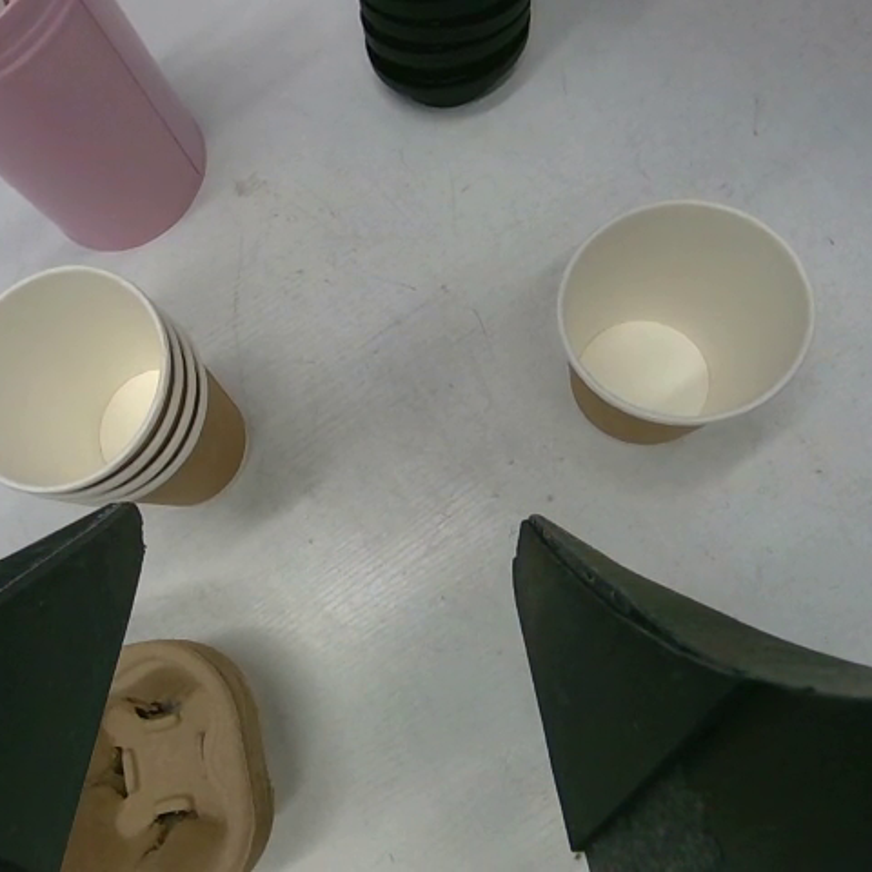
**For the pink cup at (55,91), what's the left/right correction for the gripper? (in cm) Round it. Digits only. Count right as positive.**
-13

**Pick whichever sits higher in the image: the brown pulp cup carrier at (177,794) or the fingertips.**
the fingertips

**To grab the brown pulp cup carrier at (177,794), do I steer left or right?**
left

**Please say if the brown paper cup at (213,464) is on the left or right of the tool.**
left

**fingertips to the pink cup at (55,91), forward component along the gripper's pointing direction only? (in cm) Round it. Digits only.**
23

